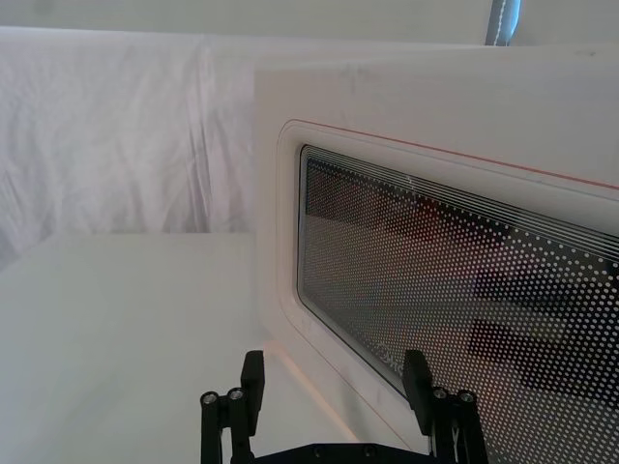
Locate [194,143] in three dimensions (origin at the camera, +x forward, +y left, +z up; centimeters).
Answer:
(64.4, 19.8, 15.0)

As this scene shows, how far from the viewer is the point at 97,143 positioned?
629 millimetres

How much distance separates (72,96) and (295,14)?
18.65 inches

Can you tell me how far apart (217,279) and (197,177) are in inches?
9.61

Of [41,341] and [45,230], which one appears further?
[45,230]

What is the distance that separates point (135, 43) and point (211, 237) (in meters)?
0.321

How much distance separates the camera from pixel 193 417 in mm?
297

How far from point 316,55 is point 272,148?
0.385 metres

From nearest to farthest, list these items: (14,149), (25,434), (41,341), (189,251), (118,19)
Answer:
(25,434) → (41,341) → (189,251) → (14,149) → (118,19)

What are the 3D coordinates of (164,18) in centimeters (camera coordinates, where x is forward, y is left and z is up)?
(77.2, 30.0, 43.5)

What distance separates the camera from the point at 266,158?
0.306m

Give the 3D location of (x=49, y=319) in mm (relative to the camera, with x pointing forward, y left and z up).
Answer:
(407, 282, -93)

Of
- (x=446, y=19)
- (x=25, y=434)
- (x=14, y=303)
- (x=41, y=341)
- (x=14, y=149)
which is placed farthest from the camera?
(x=446, y=19)

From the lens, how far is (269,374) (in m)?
0.338

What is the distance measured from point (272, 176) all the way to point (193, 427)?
0.663 feet

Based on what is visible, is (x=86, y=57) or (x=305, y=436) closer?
(x=305, y=436)

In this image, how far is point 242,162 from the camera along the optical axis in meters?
0.662

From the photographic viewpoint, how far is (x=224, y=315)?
1.380 feet

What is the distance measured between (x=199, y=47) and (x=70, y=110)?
232 millimetres

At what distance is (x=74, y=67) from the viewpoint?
58.7cm

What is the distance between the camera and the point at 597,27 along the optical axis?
0.879 meters

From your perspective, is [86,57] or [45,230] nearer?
[86,57]

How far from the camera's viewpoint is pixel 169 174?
658 millimetres
